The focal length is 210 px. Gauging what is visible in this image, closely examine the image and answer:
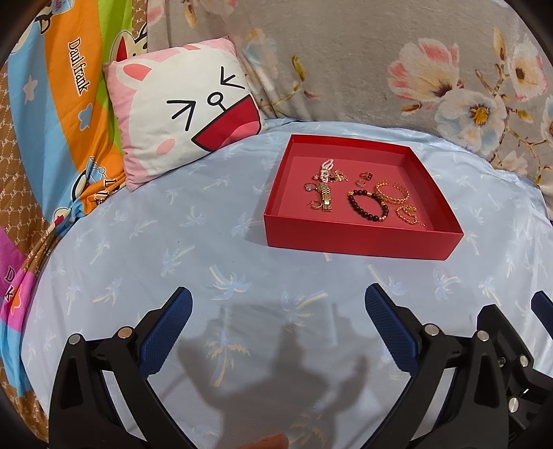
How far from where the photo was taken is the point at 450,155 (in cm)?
35.0

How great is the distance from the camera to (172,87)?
1.094 ft

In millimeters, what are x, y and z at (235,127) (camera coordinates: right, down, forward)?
(-92, -219, 438)

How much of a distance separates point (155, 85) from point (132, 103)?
0.059m

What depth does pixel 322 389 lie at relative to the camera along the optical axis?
0.134 metres

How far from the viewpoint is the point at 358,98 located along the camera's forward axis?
0.430 meters

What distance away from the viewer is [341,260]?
23.1 centimetres

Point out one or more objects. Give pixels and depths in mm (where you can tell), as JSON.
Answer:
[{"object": "gold watch", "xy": [325, 197], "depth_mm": 301}, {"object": "dark bead bracelet", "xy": [368, 206]}, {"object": "gold chain cuff", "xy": [392, 192]}, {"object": "floral grey blanket", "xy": [380, 62], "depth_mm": 330}, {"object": "cat-face cushion", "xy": [180, 111], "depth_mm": 355}, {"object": "colourful cartoon sheet", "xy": [52, 104]}]

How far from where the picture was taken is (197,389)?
13.5 cm

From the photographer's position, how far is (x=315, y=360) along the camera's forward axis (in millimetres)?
154

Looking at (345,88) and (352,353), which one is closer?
(352,353)

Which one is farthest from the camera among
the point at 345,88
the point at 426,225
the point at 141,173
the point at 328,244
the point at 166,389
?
the point at 345,88

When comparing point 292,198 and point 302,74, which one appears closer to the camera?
point 292,198

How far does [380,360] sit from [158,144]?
481 millimetres

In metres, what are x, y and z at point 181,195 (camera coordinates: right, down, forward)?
(-0.164, -0.050, 0.341)

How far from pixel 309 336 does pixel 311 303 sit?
3.5cm

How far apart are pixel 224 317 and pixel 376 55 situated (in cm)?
55.2

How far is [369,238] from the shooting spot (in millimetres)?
211
